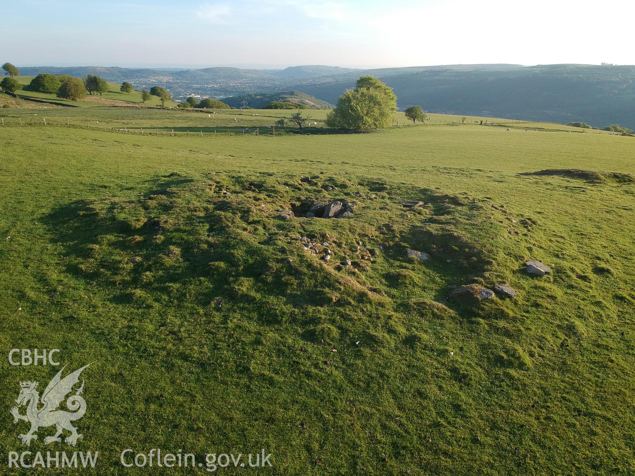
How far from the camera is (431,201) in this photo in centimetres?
1920

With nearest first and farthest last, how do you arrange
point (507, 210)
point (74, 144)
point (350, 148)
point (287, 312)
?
point (287, 312) → point (507, 210) → point (74, 144) → point (350, 148)

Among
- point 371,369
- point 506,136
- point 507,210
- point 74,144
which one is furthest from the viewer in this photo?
point 506,136

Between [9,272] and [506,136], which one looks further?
[506,136]

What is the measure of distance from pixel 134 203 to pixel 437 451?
49.4ft

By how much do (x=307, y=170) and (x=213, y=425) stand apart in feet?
69.0

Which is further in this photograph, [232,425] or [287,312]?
[287,312]

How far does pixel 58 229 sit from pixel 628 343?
19.8m

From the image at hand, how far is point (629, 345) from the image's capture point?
31.0 ft

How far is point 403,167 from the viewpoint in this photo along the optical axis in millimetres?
30922

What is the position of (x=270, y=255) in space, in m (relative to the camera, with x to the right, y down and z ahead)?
(-1.62, 0.60, 11.63)

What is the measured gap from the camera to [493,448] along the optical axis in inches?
256

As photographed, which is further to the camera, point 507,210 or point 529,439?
point 507,210

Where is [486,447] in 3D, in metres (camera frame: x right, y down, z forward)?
(3.29, 4.08, 6.53)

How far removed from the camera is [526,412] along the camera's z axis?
23.9 ft

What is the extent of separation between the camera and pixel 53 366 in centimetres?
759

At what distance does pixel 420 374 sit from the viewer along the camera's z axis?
809 centimetres

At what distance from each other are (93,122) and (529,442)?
222 feet

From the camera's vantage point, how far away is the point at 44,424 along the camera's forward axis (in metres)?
6.47

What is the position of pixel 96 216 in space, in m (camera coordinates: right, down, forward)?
(-9.29, -0.90, 14.12)

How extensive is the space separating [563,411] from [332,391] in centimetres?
506

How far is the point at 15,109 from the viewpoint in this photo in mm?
65938

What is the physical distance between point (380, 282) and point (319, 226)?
370cm
